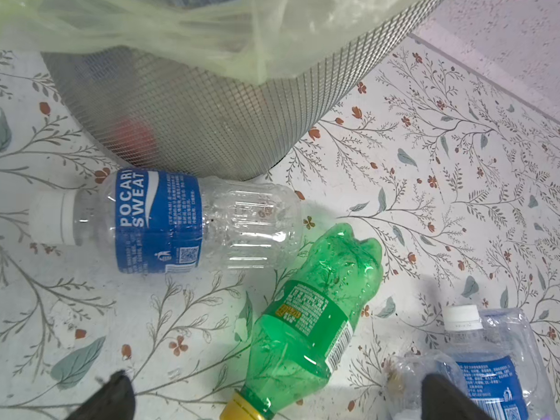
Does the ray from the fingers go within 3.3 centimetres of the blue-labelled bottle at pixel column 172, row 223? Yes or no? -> No
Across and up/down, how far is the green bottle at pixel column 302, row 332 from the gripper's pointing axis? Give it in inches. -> Shift 0.4 inches right and 2.3 inches down.
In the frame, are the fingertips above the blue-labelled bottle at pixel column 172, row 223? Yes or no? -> No.
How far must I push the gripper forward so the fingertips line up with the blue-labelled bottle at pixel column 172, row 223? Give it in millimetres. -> 92 millimetres or so.
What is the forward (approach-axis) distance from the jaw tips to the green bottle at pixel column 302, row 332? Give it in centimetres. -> 7.8 centimetres.
